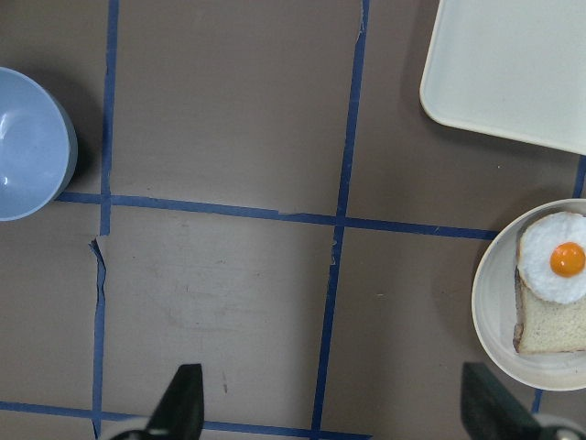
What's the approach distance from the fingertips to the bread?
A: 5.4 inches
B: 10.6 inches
B
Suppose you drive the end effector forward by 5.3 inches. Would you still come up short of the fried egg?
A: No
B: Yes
B
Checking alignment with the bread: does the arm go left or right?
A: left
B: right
B
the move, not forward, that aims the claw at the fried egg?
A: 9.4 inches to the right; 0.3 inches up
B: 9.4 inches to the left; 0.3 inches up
A
